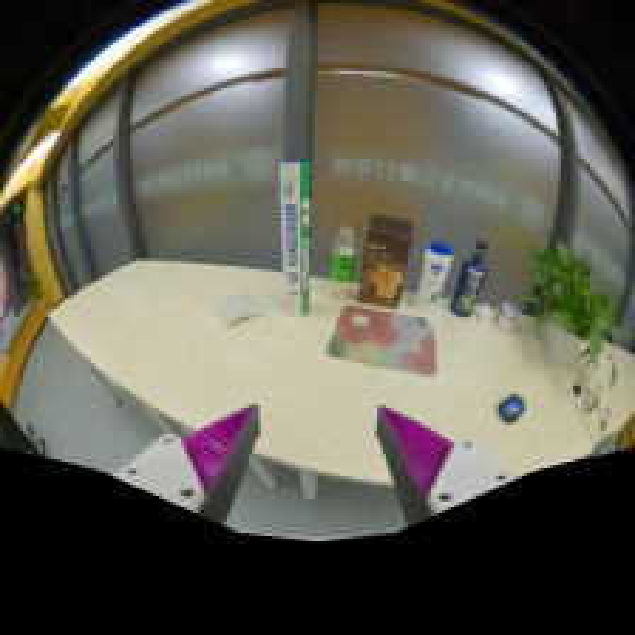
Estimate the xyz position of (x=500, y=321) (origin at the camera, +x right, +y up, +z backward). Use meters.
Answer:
(0.559, -0.015, -0.608)

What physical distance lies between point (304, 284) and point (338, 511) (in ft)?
3.142

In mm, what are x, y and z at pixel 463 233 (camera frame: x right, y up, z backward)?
(489, 278, -696)

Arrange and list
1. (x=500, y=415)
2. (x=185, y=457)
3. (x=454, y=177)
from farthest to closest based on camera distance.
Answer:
(x=454, y=177), (x=500, y=415), (x=185, y=457)

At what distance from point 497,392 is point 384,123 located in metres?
0.796

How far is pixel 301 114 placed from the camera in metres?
0.549

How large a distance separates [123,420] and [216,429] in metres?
1.597

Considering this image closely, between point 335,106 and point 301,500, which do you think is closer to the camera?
point 335,106

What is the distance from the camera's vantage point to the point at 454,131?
49.9cm

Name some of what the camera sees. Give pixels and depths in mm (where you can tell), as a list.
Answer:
- patterned mouse mat (384, 341): 580 mm
- potted plant (576, 296)
- tall white-green box (293, 250): 545 mm
- brown box (386, 262): 613 mm
- white bottle (437, 273): 606 mm
- dark bottle (471, 279): 589 mm

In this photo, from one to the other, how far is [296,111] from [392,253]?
511 millimetres

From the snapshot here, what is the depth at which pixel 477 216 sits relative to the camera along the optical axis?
644 millimetres

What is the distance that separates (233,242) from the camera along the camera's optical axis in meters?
0.936

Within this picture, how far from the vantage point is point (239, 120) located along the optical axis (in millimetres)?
615

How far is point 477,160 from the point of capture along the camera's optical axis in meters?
0.529

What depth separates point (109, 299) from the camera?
730mm

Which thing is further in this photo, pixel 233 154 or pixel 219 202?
pixel 219 202

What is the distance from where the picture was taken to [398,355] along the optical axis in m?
0.543
